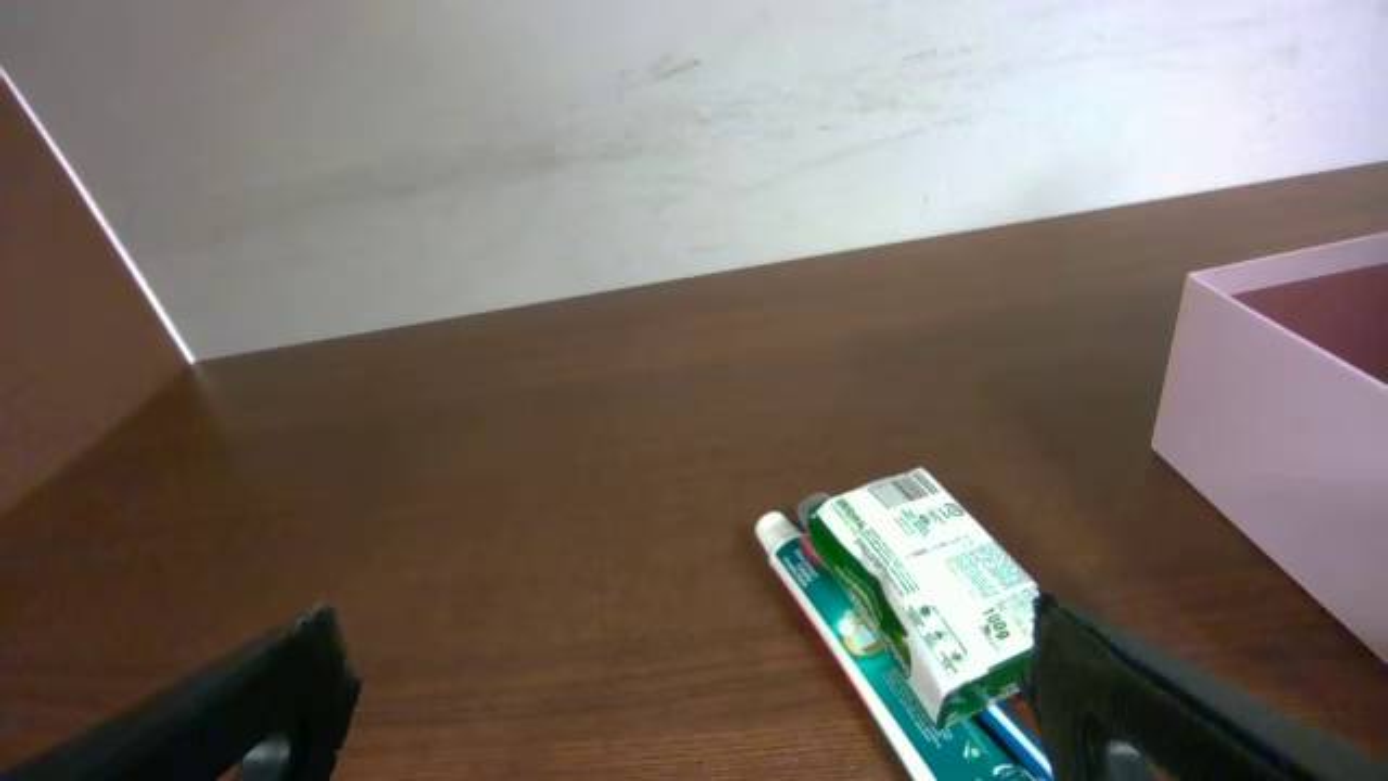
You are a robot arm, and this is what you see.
How wide do my fingers need to spread to hold the toothpaste box?
roughly 53 mm
wondering how long the toothpaste box is
roughly 86 mm
